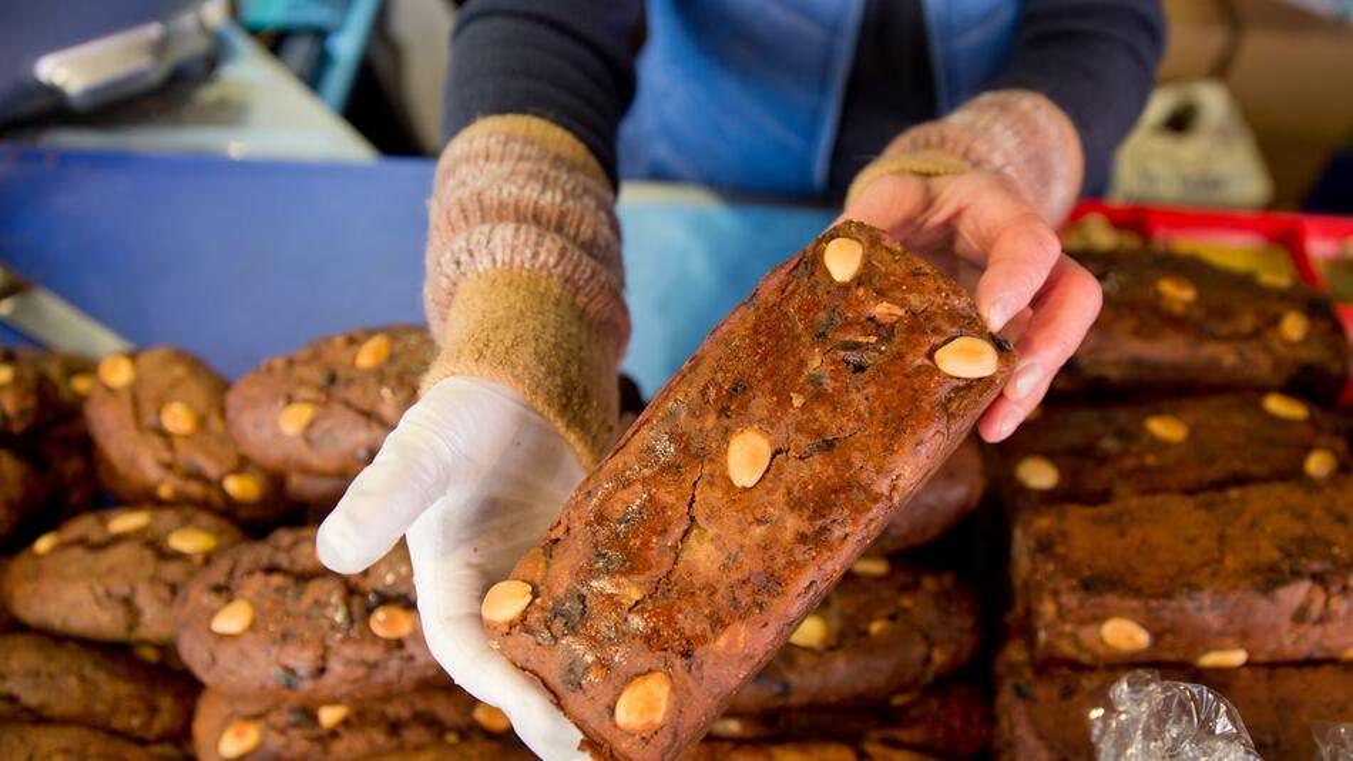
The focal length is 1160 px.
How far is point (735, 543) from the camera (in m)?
0.473
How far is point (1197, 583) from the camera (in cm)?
56.1
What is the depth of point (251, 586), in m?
0.599
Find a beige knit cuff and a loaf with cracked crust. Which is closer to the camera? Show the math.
Beige knit cuff: pixel (1009, 147), depth ≈ 65.2 cm
Loaf with cracked crust: pixel (302, 624), depth ≈ 58.1 cm
Compare the depths: 58.1 < 65.2
Closer: loaf with cracked crust
